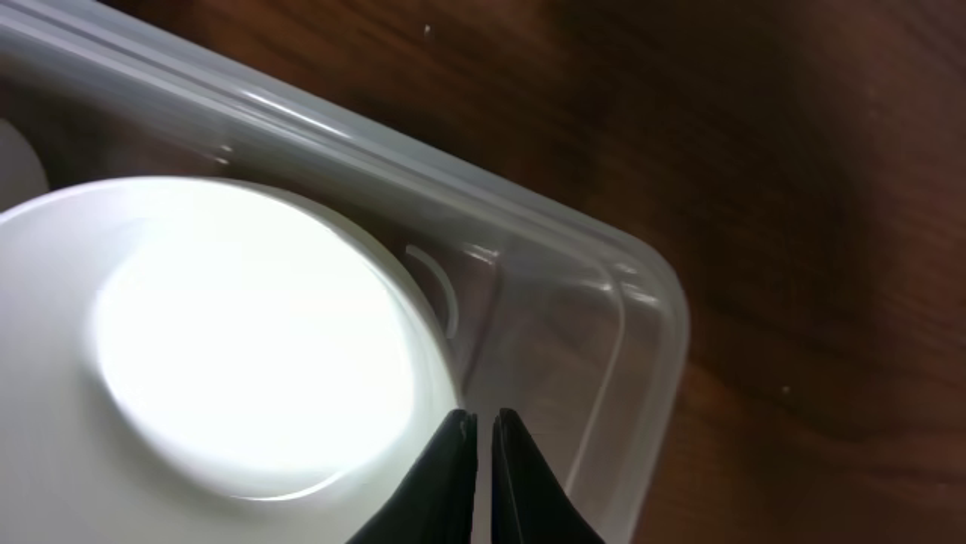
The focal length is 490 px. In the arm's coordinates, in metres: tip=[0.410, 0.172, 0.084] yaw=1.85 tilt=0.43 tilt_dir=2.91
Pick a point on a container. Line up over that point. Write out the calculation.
Container: pixel (129, 105)
Where the gripper would land: (424, 348)
Gap right in the image ≈ -0.097 m
Gap up in the image ≈ 0.083 m
Image right, in the arm's axes = (cos(yaw), sin(yaw)) = (cos(1.85), sin(1.85)) = (-0.276, 0.961)
Image up, in the arm's axes = (-sin(yaw), cos(yaw)) = (-0.961, -0.276)
Move = gap right × image right + gap up × image up = -0.097 × (-0.276, 0.961) + 0.083 × (-0.961, -0.276) = (-0.053, -0.116) m
New position = tip + move = (0.410, 0.172) + (-0.053, -0.116) = (0.357, 0.056) m
Length of the move = √((-0.053)² + (-0.116)²) = 0.128 m
Already lined up (within 0.02 m)? 0.128 ≥ 0.02, so no
